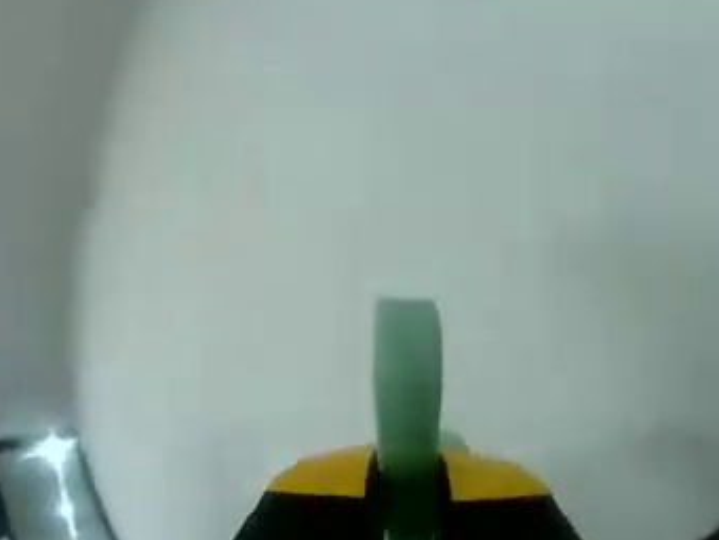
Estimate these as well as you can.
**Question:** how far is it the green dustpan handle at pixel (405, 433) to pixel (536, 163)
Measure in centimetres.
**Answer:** Approximately 28.7 cm

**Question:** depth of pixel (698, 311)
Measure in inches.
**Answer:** Approximately 9.6 in

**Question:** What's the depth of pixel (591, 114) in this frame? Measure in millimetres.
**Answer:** Approximately 290 mm

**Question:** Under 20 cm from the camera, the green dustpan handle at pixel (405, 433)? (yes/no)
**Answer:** Yes

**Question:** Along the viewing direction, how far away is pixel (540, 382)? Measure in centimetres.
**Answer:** Approximately 33.0 cm

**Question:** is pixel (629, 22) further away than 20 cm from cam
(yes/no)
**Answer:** Yes

